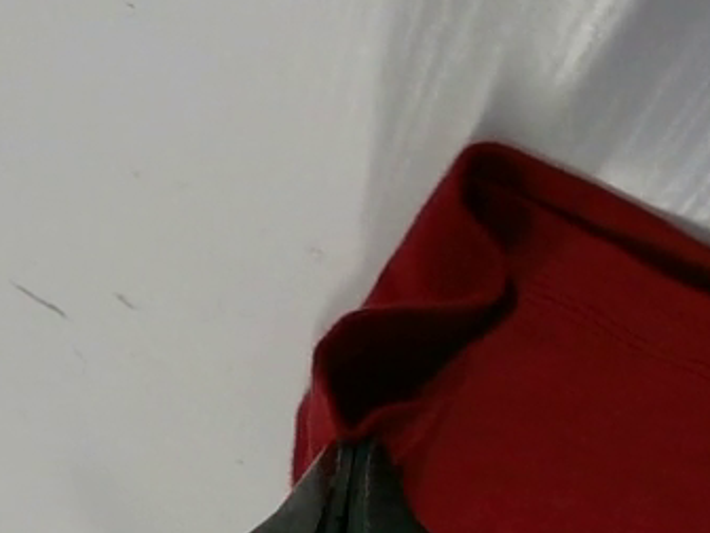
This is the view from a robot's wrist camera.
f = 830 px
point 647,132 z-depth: 15 centimetres
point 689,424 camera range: 18 centimetres
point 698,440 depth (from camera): 18 centimetres
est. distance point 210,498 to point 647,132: 25 centimetres
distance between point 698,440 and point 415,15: 11 centimetres
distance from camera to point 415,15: 16 centimetres
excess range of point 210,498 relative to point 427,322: 15 centimetres
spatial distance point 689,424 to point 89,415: 25 centimetres
